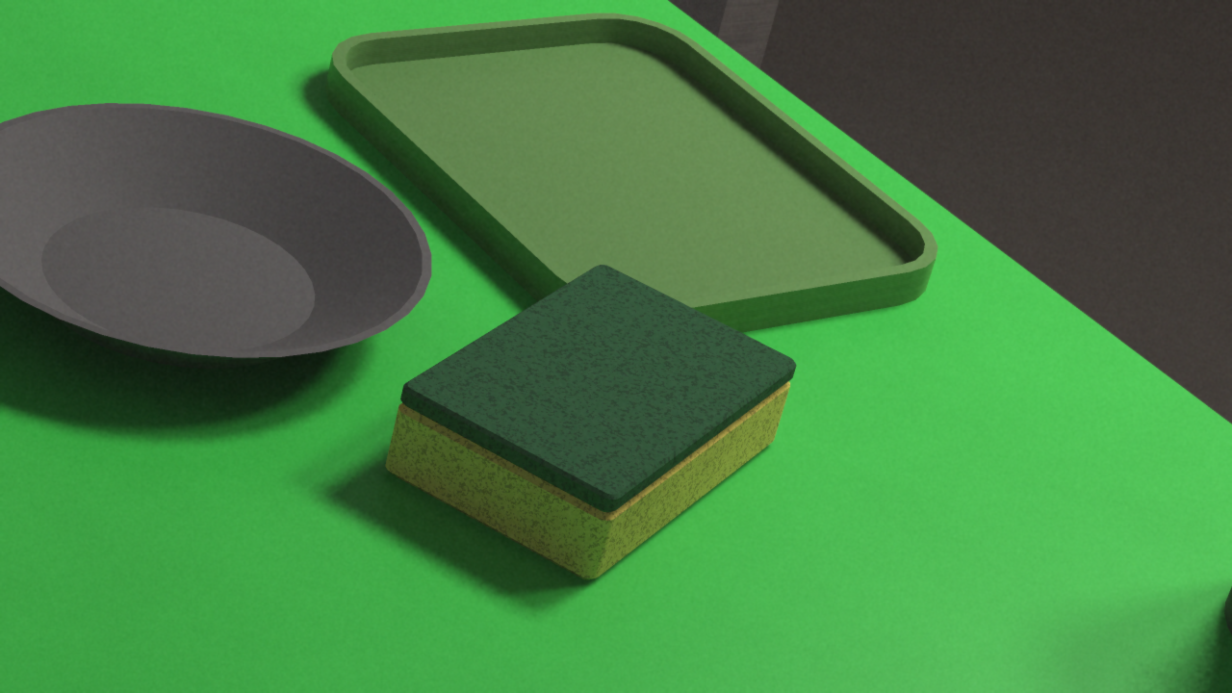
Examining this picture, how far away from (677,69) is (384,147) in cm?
15.0

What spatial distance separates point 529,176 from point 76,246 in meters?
0.175

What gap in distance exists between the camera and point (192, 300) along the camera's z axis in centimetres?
91.3

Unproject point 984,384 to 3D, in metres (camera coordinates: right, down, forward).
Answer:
(0.119, 0.012, 0.988)

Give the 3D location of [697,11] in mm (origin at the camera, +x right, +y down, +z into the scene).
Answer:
(67, -278, 2534)

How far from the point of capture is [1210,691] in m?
0.865

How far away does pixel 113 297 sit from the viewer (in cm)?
90.4

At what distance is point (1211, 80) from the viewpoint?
286.4 centimetres

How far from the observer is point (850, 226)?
105.5cm

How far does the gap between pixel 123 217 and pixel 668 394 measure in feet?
0.618

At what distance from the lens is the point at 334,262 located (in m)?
0.943

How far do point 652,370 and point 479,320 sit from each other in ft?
0.270

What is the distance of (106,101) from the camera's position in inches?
40.02

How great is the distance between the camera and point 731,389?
35.00 inches

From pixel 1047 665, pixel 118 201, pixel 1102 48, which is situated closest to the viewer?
pixel 1047 665

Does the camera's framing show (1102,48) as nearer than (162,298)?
No

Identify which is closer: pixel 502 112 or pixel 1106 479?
pixel 1106 479
